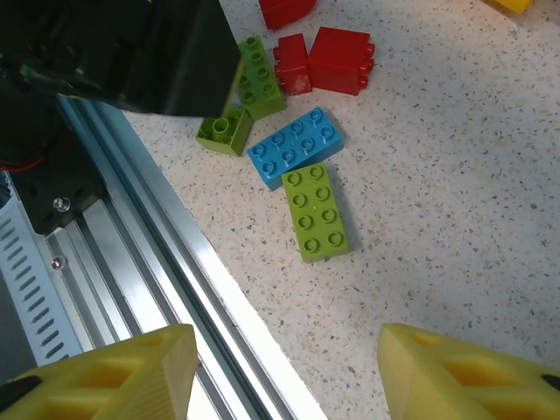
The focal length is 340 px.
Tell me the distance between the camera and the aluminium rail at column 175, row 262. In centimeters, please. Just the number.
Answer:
26.8
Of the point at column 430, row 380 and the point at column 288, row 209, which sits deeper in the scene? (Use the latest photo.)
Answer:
point at column 288, row 209
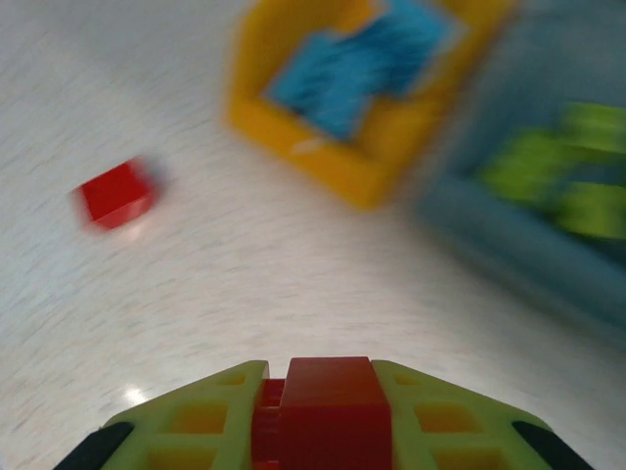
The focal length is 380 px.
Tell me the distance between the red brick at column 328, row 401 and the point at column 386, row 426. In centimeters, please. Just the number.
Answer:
1.1
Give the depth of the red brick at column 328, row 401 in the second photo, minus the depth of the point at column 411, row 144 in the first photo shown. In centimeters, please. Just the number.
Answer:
-18.1
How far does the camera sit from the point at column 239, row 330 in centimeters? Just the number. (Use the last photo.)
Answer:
25.2
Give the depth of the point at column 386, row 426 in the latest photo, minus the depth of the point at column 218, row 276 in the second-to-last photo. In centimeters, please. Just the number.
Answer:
-19.3
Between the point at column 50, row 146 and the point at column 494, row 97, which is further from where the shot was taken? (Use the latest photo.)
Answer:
point at column 50, row 146
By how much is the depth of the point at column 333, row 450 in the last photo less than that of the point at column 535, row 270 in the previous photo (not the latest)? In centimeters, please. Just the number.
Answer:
14.6
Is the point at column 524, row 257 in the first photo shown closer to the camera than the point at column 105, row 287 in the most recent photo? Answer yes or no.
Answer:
yes
